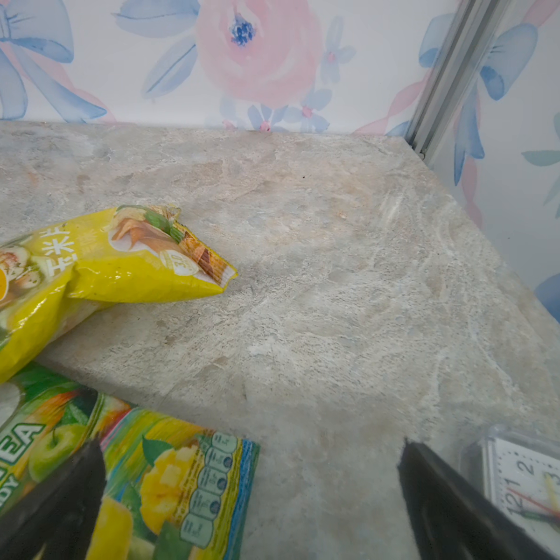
After a quarter turn to the right, which edge would the small white clock at <548, 495> be closer to, the top or bottom?
Answer:
bottom
If the photo were rotated 180 degrees, which side of the small white clock at <548, 495> would the yellow packet at <92, 271> be on, left or right?
Answer:
right
